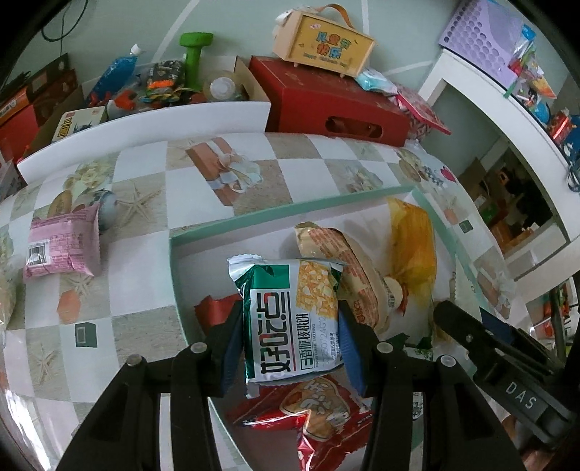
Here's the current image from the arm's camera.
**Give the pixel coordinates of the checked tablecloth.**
(144, 174)

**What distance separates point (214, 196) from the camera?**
Approximately 19.9 cm

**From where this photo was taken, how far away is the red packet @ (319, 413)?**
Approximately 9.6 cm

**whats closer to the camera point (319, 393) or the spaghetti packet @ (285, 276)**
Can't see any spaghetti packet

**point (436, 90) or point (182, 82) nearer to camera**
Point (182, 82)

